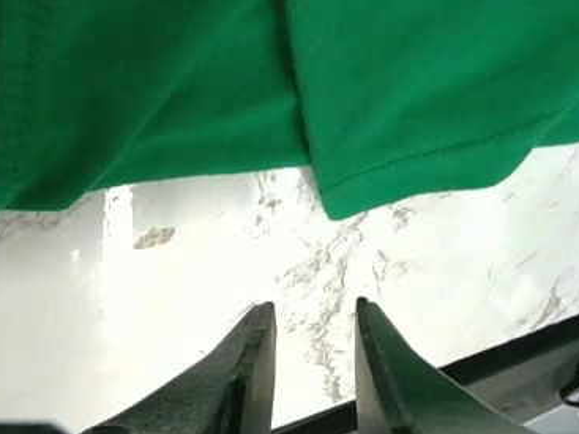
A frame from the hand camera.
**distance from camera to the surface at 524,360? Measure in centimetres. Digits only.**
39.0

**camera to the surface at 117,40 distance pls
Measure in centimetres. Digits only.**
11.0

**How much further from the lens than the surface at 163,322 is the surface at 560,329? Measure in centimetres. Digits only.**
20.7

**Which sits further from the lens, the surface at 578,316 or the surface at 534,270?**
surface at 578,316

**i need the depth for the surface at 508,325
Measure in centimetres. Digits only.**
33.7

